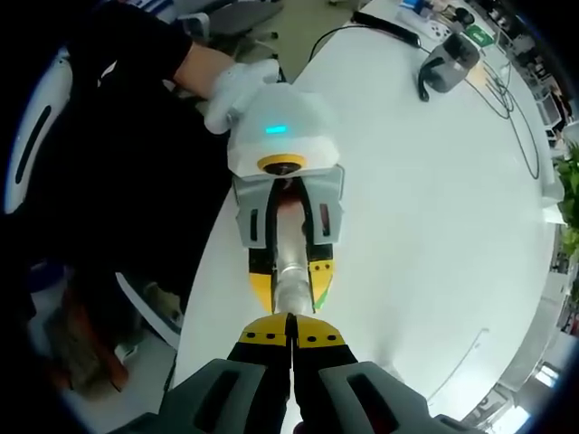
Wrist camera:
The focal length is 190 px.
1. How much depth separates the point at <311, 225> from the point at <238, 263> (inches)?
2.7 inches
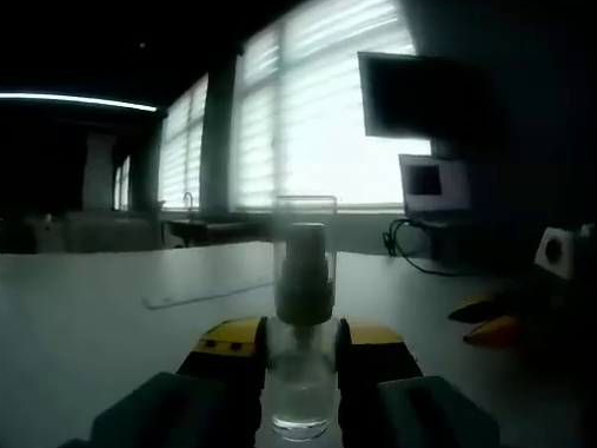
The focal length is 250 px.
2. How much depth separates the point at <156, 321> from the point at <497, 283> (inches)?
4.1 inches
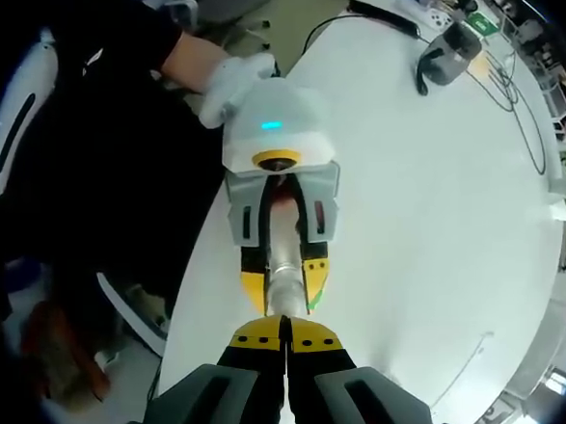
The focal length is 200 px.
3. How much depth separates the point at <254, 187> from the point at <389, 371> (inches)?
1.9 inches
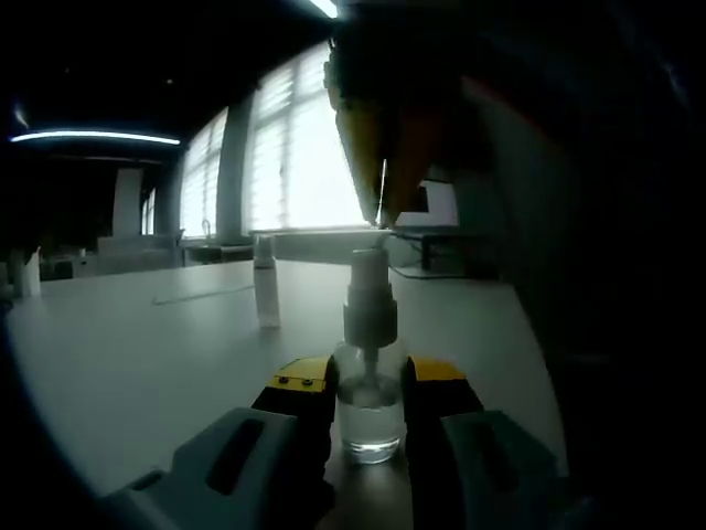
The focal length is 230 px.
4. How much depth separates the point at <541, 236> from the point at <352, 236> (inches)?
20.4 inches
